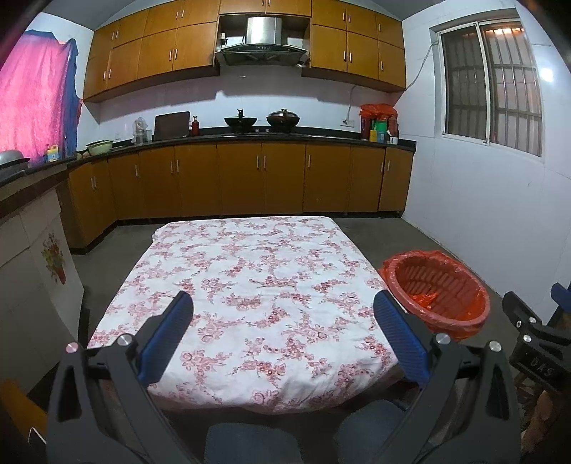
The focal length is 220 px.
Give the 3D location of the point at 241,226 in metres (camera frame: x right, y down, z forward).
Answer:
(-0.129, -0.020, 0.646)

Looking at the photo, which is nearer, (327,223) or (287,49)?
(327,223)

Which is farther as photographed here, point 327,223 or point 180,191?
point 180,191

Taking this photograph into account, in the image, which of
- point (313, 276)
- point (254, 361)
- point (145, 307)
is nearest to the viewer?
point (254, 361)

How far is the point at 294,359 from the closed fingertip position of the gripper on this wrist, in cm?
18.1

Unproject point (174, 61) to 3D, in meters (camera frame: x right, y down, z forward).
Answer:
(-1.015, -1.591, 1.366)

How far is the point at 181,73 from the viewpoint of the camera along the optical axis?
5.034 feet

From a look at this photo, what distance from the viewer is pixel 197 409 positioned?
0.21m

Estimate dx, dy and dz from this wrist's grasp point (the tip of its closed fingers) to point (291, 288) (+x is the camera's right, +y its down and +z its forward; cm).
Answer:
(1.3, 6.7, 26.2)

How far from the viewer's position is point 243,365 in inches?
9.58

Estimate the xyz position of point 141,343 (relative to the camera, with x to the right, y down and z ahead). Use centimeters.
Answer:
(-5.8, 4.5, 6.7)

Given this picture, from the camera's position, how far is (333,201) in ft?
6.56

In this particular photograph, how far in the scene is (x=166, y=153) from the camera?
5.211 feet

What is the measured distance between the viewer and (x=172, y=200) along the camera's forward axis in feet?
5.81

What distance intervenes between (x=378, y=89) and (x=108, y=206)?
3.16m

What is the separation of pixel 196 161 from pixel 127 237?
91.4cm

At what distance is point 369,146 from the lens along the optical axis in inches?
71.12

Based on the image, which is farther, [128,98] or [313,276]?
[128,98]

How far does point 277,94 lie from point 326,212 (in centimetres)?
134.9

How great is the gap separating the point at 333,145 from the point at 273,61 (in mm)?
1123

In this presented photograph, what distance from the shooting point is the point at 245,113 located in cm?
202.3

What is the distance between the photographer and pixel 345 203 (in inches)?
79.78

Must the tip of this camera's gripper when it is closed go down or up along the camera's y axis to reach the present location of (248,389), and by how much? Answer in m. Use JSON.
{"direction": "down", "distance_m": 0.153}

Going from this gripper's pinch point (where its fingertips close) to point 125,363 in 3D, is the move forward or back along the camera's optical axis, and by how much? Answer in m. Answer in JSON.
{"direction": "back", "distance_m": 0.078}

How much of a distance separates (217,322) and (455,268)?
0.58m

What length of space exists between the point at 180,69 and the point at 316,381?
2294mm

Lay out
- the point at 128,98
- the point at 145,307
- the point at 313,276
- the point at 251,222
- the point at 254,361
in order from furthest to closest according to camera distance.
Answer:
the point at 128,98
the point at 251,222
the point at 313,276
the point at 145,307
the point at 254,361
